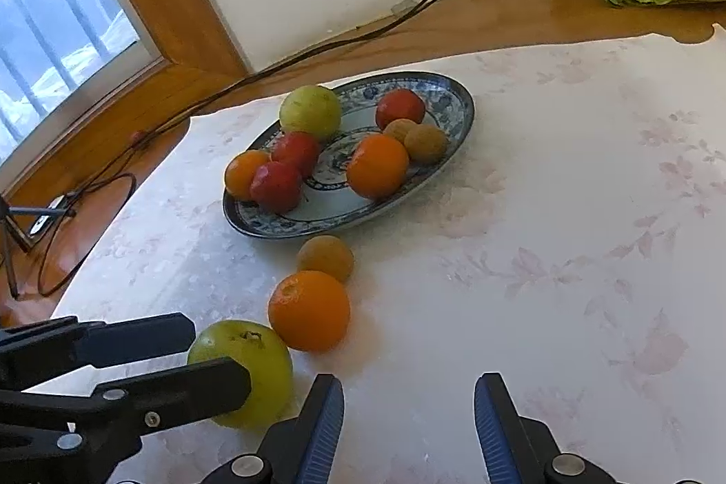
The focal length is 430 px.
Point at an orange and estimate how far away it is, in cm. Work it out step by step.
Position in the image: (308, 306)
Edges: (269, 302), (349, 318)
Size in pixels = sqrt((349 - 269)^2 + (318 - 302)^2) = 82 px
Physical size ≈ 3.6 cm
Depth = focal length * physical size / size in pixels = 430 * 3.6 / 82 = 18.9 cm
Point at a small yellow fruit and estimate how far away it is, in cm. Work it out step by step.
Position in the image: (324, 253)
Edges: (300, 248), (354, 263)
Size in pixels = sqrt((354 - 300)^2 + (263 - 248)^2) = 56 px
Physical size ≈ 2.7 cm
Depth = focal length * physical size / size in pixels = 430 * 2.7 / 56 = 20.7 cm
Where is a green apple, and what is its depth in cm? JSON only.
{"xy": [312, 110], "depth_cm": 27.2}
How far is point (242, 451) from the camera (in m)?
0.166
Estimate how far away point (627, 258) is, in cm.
16.8
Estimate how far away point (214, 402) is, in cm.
12.7
